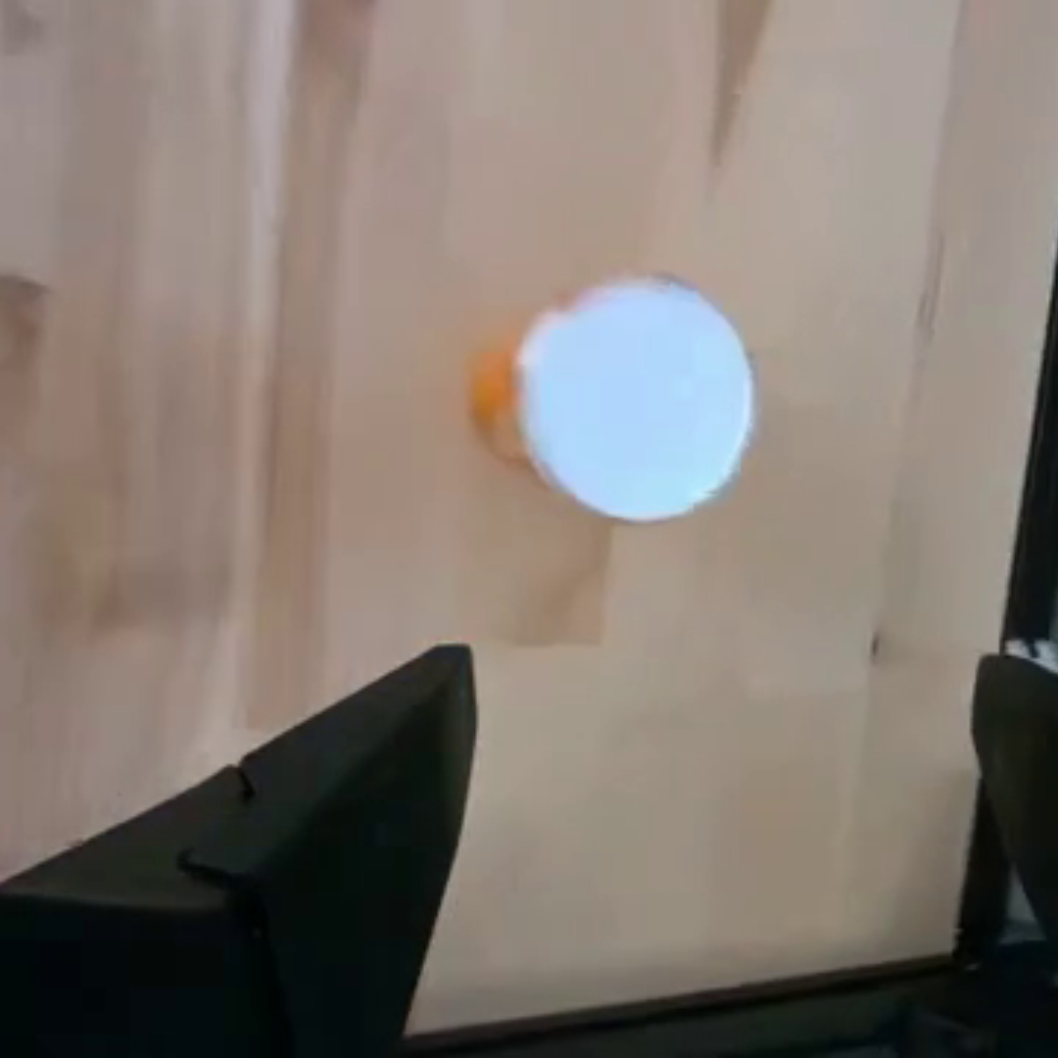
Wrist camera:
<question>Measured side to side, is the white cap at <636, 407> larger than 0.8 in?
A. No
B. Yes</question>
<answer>B.</answer>
